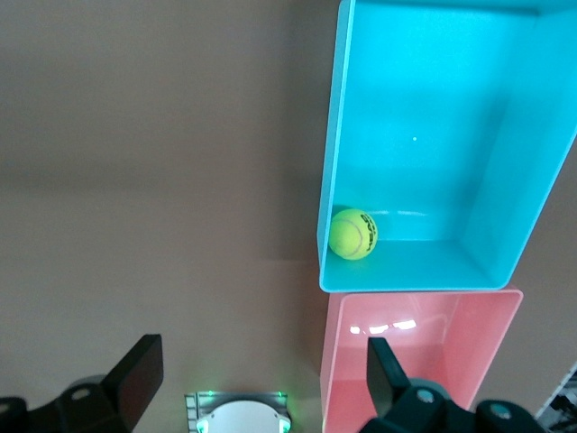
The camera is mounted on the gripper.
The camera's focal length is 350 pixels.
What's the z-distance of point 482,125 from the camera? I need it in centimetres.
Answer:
43.6 cm from the camera.
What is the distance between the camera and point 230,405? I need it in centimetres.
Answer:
Point 230,405 sits about 65.1 cm away.
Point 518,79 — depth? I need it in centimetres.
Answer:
Approximately 40.6 cm.
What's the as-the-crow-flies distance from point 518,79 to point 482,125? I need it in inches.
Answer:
Just about 2.4 in.
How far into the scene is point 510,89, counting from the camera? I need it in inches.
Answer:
About 16.4 in.
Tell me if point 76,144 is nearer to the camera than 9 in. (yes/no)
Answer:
no
